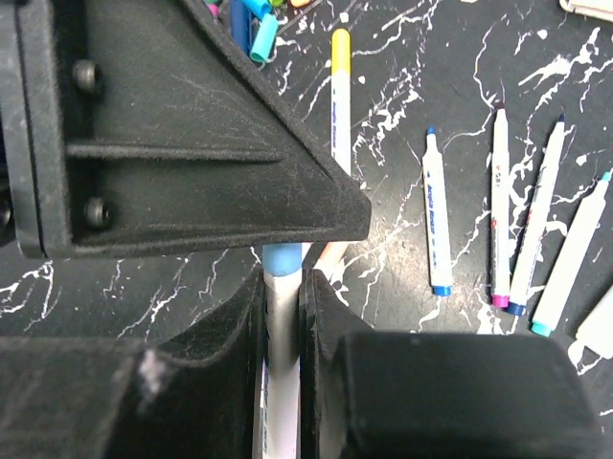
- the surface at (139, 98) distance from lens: 9 cm.
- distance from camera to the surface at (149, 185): 9 cm.
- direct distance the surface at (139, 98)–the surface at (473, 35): 25 cm.
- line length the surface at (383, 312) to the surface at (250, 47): 21 cm.
